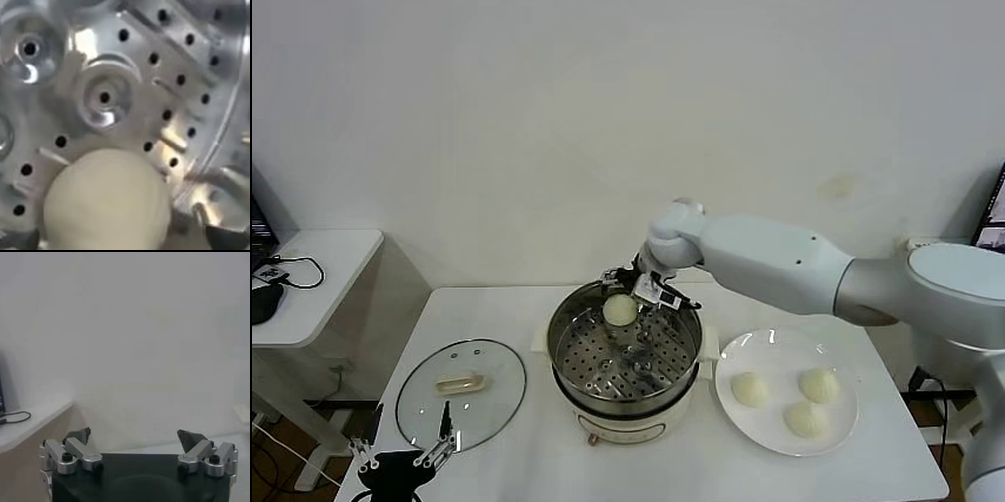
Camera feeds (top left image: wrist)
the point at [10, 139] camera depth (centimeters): 21.7
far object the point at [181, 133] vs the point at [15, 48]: point at [181, 133]
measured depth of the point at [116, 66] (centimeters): 23.5
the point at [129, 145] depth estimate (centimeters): 25.2
